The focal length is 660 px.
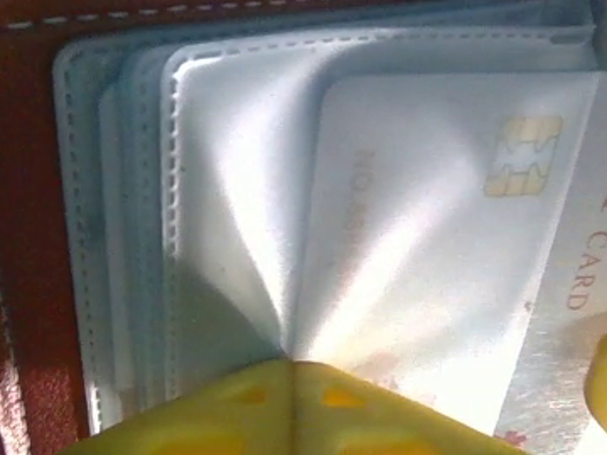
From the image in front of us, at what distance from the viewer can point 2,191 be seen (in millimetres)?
63

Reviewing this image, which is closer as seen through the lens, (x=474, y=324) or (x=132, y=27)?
(x=132, y=27)

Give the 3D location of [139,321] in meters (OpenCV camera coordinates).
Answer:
(-0.019, 0.011, 0.078)

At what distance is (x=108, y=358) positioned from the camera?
8.0cm

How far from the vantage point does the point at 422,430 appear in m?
0.073

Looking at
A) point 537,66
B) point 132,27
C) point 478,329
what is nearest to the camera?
point 132,27

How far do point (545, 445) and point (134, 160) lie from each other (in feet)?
0.312

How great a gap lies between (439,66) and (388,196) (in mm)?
17

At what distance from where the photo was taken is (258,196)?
74 millimetres

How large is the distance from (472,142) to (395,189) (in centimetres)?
1.2

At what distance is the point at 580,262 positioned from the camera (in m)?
0.100

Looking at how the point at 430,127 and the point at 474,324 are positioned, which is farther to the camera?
the point at 474,324

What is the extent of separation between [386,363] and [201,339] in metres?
0.031

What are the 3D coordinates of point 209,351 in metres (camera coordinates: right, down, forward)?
(-0.012, 0.015, 0.085)

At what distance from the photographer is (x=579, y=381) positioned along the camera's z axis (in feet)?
0.375

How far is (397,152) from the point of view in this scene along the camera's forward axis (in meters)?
0.079

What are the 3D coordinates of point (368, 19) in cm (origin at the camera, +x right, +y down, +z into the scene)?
(0.7, -2.3, 7.2)

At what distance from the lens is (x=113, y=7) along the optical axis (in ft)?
0.197

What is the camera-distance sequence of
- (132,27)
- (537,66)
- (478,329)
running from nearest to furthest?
(132,27), (537,66), (478,329)

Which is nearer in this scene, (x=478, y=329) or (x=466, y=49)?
(x=466, y=49)

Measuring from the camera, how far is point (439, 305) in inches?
3.85

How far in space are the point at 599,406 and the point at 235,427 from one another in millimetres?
58

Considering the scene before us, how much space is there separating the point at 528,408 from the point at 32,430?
3.12 inches
